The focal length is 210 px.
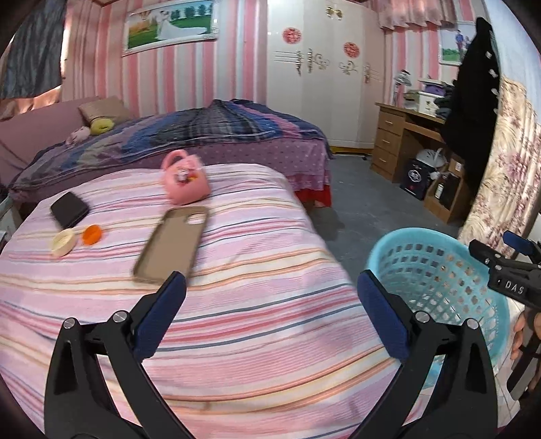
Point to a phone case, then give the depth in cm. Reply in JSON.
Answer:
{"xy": [169, 243], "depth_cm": 25.2}

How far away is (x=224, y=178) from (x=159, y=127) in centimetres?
88.2

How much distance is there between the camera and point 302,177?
0.969 metres

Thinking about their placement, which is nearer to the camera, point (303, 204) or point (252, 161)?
point (252, 161)

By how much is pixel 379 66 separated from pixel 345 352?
3.061m

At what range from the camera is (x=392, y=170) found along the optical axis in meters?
1.739

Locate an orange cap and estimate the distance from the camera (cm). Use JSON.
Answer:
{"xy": [92, 234], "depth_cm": 25.3}

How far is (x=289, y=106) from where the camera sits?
2041 millimetres

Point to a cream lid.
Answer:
(63, 241)

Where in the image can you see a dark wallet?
(69, 209)

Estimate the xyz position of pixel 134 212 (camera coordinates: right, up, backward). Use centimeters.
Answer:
(-23.9, 1.2, -31.3)

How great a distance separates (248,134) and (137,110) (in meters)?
2.374

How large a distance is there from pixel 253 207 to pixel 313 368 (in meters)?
0.240

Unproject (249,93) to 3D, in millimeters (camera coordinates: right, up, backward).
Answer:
(-280, 1659, -2401)

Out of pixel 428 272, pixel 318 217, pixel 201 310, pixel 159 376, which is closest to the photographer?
pixel 159 376

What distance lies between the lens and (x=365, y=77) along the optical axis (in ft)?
6.438

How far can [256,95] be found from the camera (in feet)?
7.983

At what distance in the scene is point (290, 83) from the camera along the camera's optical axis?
189.9 centimetres

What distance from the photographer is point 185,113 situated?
1.667 m

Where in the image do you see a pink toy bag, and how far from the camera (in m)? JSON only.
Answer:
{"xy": [184, 182], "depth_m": 0.307}

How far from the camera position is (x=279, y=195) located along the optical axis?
367mm

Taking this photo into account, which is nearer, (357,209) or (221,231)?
(221,231)
